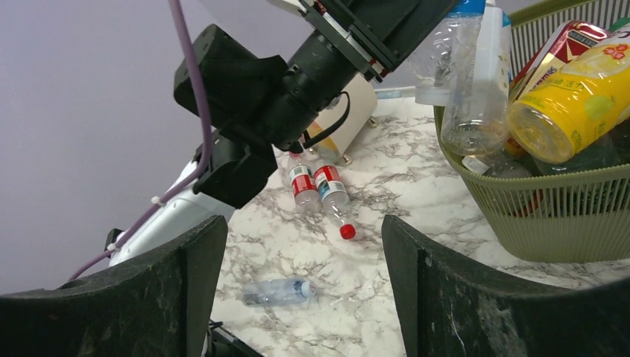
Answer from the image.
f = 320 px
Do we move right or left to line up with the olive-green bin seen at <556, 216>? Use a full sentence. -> In this image, the olive-green bin seen at <556, 216> sits on the gripper's right.
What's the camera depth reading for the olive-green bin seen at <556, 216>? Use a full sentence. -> The range from the camera to the olive-green bin seen at <556, 216> is 13.6 in.
